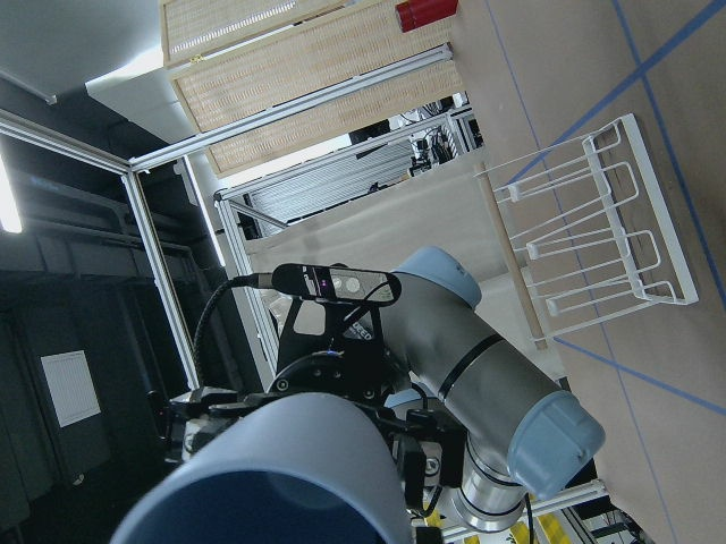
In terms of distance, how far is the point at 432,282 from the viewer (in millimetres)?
448

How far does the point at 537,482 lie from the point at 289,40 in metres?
1.677

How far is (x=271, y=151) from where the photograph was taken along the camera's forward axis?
73.72 inches

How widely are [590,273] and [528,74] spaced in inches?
14.09

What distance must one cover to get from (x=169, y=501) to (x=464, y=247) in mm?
1736

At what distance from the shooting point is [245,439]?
14.1 centimetres

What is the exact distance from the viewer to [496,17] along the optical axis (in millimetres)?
933

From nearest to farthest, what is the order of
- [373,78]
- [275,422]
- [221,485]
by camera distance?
[275,422] < [221,485] < [373,78]

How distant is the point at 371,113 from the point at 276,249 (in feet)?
1.991

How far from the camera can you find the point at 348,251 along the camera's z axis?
190.6 cm

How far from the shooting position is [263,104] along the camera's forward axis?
5.839ft

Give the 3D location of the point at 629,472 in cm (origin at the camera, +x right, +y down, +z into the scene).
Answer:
(55.2, 42.0, 108.5)

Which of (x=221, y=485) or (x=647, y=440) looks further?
(x=647, y=440)

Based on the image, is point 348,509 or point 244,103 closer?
point 348,509

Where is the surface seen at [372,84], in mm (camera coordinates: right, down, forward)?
(24, -474, 1332)

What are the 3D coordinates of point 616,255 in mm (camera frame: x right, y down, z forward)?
(373, -22, 771)

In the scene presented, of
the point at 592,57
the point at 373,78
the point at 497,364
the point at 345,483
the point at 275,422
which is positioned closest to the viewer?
the point at 345,483

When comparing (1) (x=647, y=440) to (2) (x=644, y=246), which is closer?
(2) (x=644, y=246)

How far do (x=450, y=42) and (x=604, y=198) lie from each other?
75.1 centimetres

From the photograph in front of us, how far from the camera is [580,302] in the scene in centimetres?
101.1

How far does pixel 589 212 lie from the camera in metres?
0.818

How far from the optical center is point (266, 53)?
1741mm

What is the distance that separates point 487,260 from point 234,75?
106.4 centimetres
